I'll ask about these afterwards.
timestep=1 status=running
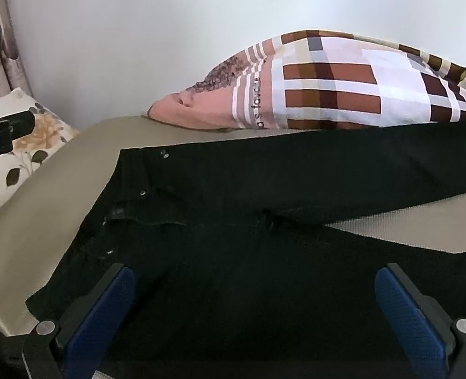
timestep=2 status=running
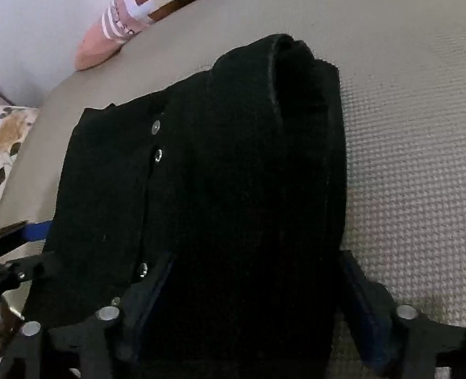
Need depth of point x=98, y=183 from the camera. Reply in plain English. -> That's 19.7 centimetres.
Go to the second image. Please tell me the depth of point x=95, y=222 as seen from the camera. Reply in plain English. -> I'd say 18.4 centimetres.
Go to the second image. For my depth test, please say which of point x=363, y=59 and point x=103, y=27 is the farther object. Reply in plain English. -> Point x=103, y=27 lies farther out.
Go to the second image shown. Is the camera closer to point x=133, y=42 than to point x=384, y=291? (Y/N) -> N
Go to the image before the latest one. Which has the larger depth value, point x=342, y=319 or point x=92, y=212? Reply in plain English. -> Point x=92, y=212, by depth.
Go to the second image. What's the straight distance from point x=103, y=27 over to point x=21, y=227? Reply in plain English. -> Somewhere around 39.0 centimetres.
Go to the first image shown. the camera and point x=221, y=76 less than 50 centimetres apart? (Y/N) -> N
